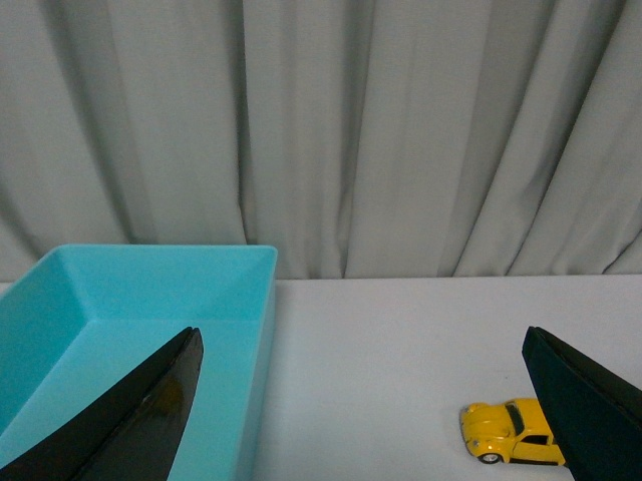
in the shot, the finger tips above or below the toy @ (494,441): above
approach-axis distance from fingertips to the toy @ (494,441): 12 cm
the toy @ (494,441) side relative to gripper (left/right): right
